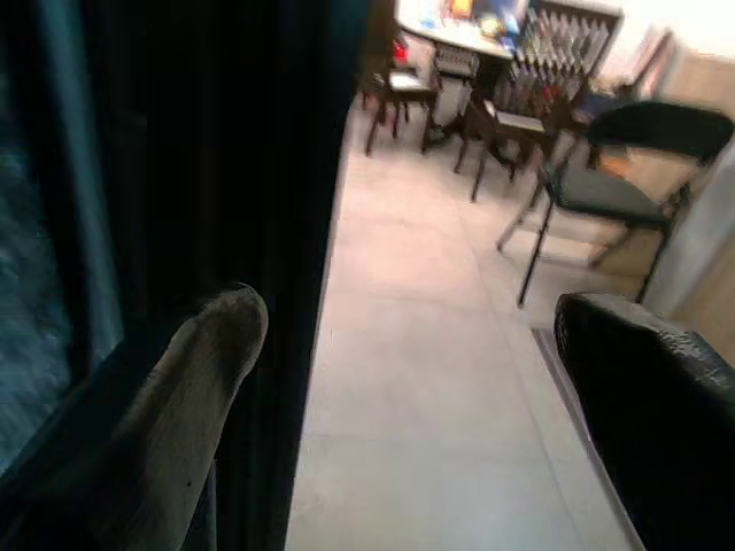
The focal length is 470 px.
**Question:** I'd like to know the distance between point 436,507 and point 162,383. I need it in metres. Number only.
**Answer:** 0.912

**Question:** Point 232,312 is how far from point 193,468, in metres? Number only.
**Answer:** 0.028

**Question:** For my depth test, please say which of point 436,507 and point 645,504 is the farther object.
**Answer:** point 436,507

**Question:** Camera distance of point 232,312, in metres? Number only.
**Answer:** 0.087

